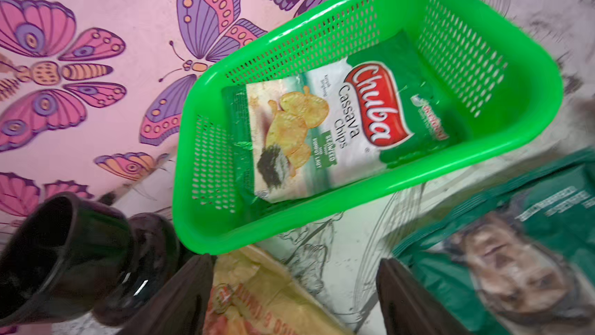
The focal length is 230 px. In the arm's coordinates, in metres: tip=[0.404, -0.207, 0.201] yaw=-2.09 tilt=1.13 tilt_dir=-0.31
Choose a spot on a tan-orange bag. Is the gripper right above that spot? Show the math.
Tan-orange bag: at (261, 305)
Where the gripper would land: (371, 294)
Gap right in the image ≈ -0.113 m
Gap up in the image ≈ -0.007 m
Image right, in the arm's axes = (cos(yaw), sin(yaw)) = (cos(-2.09), sin(-2.09)) = (-0.496, -0.868)
Image up, in the arm's axes = (-sin(yaw), cos(yaw)) = (0.868, -0.496)
Move = gap right * image right + gap up * image up = -0.113 * (-0.496, -0.868) + (-0.007) * (0.868, -0.496) = (0.050, 0.102) m
New position = tip + move = (0.404, -0.207) + (0.050, 0.102) = (0.454, -0.105) m
Length of the move = sqrt(0.050^2 + 0.102^2) = 0.114 m
Lined up (within 0.02 m)? 0.114 >= 0.02, so no
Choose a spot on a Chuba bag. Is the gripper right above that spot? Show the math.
Chuba bag: at (336, 127)
Where the gripper would land: (371, 294)
Gap right in the image ≈ -0.006 m
Gap up in the image ≈ 0.170 m
Image right, in the arm's axes = (cos(yaw), sin(yaw)) = (cos(-2.09), sin(-2.09)) = (-0.496, -0.868)
Image up, in the arm's axes = (-sin(yaw), cos(yaw)) = (0.868, -0.496)
Move = gap right * image right + gap up * image up = -0.006 * (-0.496, -0.868) + 0.170 * (0.868, -0.496) = (0.151, -0.079) m
New position = tip + move = (0.404, -0.207) + (0.151, -0.079) = (0.555, -0.286) m
Length of the move = sqrt(0.151^2 + (-0.079)^2) = 0.170 m
Lined up (within 0.02 m)? 0.170 >= 0.02, so no
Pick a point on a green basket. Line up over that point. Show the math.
Green basket: at (537, 104)
Where the gripper would land: (371, 294)
Gap right in the image ≈ 0.152 m
Gap up in the image ≈ 0.099 m
Image right, in the arm's axes = (cos(yaw), sin(yaw)) = (cos(-2.09), sin(-2.09)) = (-0.496, -0.868)
Image up, in the arm's axes = (-sin(yaw), cos(yaw)) = (0.868, -0.496)
Move = gap right * image right + gap up * image up = 0.152 * (-0.496, -0.868) + 0.099 * (0.868, -0.496) = (0.011, -0.181) m
New position = tip + move = (0.404, -0.207) + (0.011, -0.181) = (0.415, -0.388) m
Length of the move = sqrt(0.011^2 + (-0.181)^2) = 0.181 m
Lined up before the move (within 0.02 m)? 0.181 >= 0.02, so no
